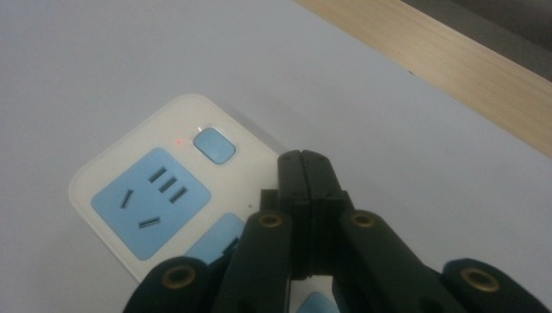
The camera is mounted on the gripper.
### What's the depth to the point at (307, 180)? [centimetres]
8.7 cm

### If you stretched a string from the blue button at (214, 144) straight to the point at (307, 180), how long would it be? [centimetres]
5.3 cm

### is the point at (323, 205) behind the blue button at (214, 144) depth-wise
Nope

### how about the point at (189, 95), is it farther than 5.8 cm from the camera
Yep

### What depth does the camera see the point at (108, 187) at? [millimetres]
111 mm

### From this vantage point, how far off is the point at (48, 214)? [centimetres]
13.3 cm

